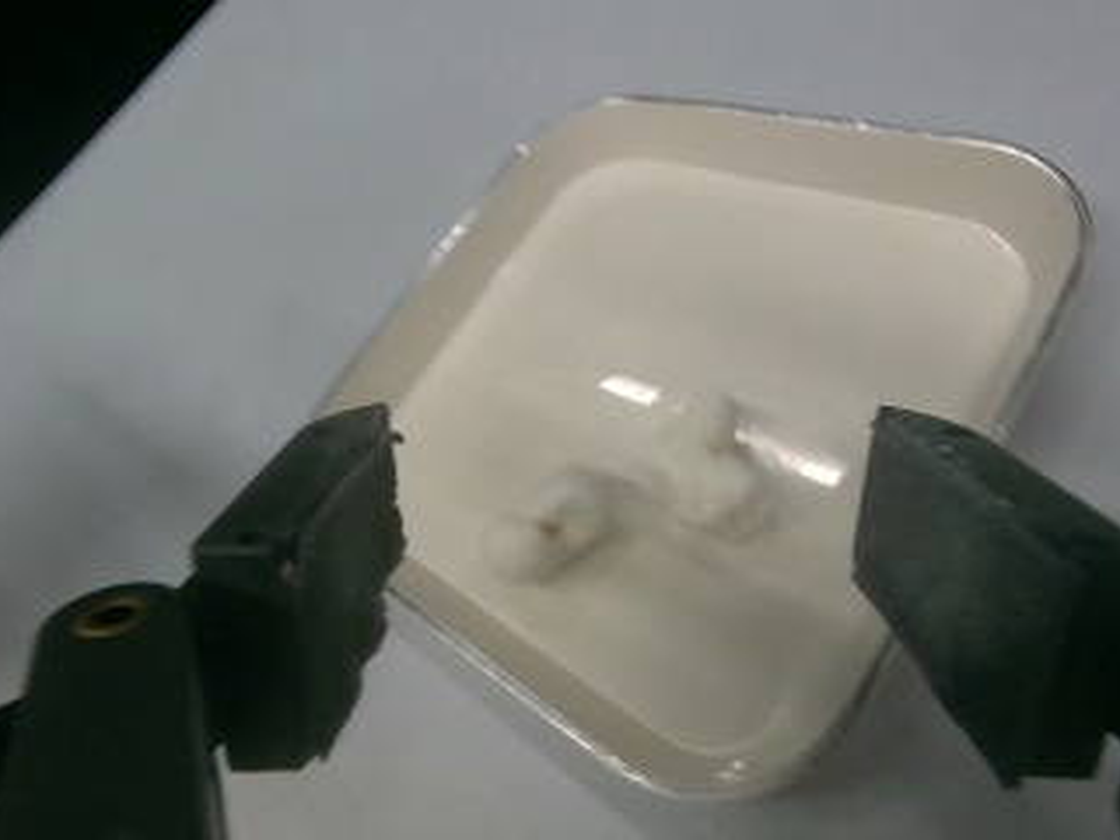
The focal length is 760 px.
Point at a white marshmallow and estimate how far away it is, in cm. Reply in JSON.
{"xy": [561, 519], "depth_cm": 16.3}
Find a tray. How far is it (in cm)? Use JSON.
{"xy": [796, 264], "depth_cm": 19.1}
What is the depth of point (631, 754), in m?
0.143
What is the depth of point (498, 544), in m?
0.164
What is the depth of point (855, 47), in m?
0.224
